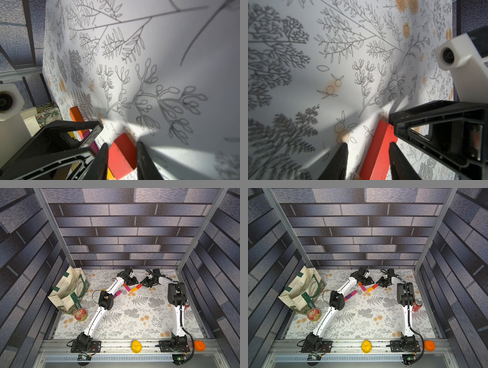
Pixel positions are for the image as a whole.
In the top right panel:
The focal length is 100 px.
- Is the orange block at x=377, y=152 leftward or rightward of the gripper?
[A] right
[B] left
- [A] right
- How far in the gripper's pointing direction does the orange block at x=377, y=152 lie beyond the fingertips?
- 7 mm
